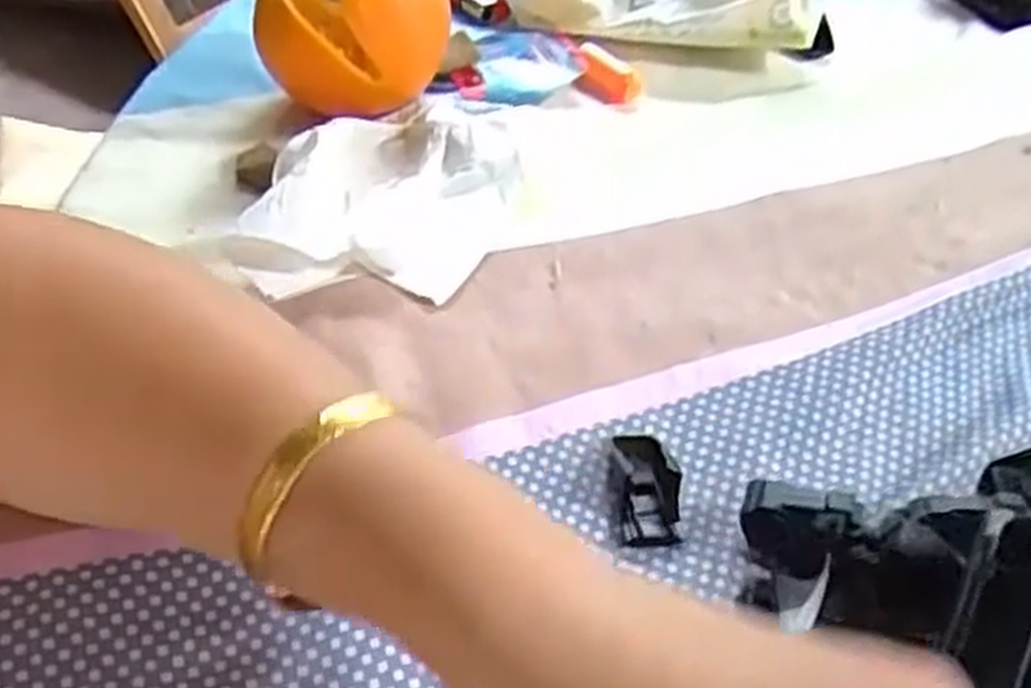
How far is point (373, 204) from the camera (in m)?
0.365
